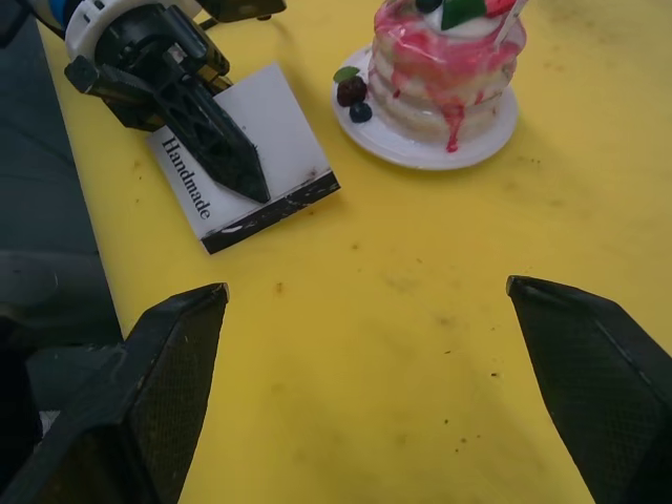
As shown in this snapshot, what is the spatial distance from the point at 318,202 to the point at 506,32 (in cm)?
13.3

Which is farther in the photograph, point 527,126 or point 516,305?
point 527,126

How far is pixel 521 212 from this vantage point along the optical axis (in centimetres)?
24.1

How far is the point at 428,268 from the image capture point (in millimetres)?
223

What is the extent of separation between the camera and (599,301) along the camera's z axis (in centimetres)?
7.7

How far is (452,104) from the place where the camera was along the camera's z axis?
0.225 metres

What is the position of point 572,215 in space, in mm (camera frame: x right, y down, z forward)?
(140, -20, 240)

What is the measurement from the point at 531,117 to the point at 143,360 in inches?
11.43

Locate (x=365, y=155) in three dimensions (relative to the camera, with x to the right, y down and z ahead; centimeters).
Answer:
(1.9, -5.9, 25.9)

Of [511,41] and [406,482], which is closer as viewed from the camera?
[406,482]

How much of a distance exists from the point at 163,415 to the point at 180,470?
13 mm

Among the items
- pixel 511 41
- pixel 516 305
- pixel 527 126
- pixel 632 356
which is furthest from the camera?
pixel 527 126

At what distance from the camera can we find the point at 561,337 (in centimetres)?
8.2

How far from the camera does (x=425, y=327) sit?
0.682 feet

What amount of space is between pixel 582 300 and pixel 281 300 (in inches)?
6.08

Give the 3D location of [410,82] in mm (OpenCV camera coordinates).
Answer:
(41, -92, 224)

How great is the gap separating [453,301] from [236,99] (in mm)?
159

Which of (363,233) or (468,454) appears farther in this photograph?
(363,233)

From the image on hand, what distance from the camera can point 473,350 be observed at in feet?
0.665

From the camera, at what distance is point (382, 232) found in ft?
0.765

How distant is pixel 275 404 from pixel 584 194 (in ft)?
0.708

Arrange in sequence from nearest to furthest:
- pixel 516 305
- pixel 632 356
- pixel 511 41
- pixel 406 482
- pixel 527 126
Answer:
pixel 632 356 < pixel 516 305 < pixel 406 482 < pixel 511 41 < pixel 527 126

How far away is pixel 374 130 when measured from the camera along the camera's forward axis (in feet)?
0.836
